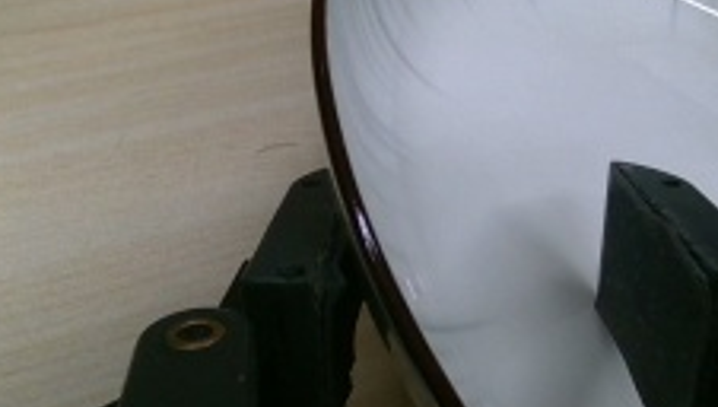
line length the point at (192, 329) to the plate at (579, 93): 127 millimeters
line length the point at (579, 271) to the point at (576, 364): 24 millimeters
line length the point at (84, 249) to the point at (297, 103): 57 millimeters
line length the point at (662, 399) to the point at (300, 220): 50 millimeters
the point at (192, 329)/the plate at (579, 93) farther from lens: The plate at (579, 93)
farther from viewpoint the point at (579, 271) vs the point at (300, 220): The point at (579, 271)
